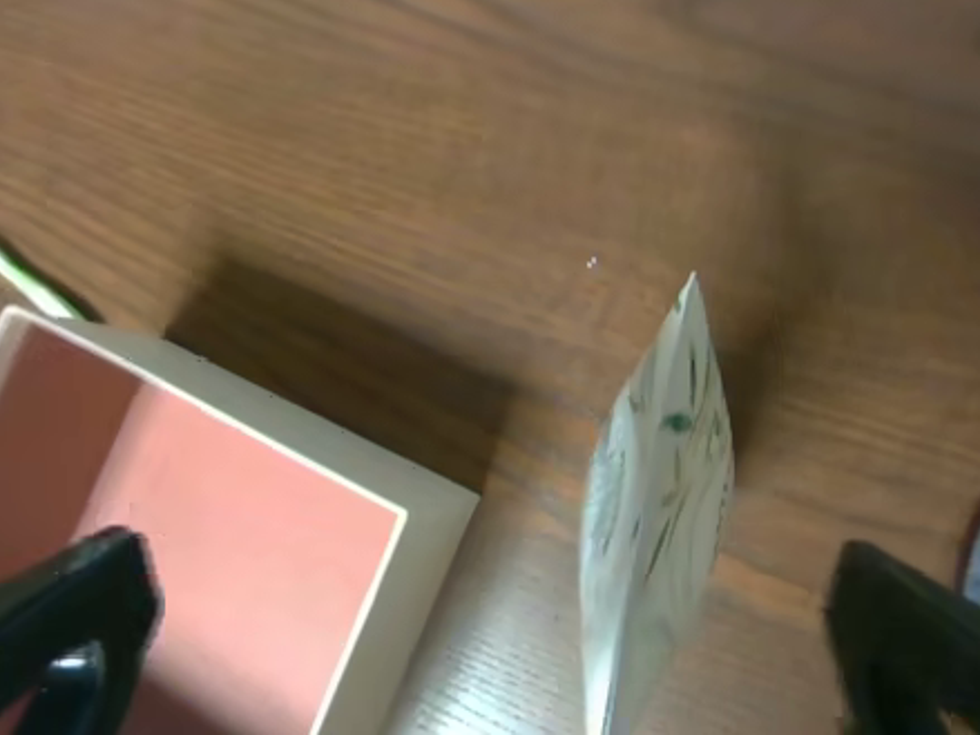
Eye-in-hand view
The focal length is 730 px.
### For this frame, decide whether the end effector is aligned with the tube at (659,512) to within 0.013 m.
No.

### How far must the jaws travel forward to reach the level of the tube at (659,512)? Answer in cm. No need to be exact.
Looks like 2 cm.

